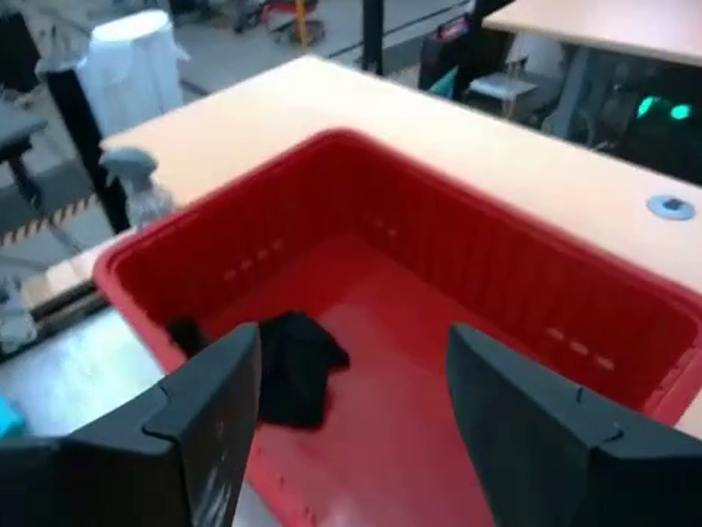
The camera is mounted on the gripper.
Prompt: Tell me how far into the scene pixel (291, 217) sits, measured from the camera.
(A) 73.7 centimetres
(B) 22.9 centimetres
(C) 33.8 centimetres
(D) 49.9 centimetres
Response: A

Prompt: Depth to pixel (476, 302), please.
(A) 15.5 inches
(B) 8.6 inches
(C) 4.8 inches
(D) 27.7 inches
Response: D

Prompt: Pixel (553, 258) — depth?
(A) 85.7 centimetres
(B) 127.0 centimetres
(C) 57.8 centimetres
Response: C

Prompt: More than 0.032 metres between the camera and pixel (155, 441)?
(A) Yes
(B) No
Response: A

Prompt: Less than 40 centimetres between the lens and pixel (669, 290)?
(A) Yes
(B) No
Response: B

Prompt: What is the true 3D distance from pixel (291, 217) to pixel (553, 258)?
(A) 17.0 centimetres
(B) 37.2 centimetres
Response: B

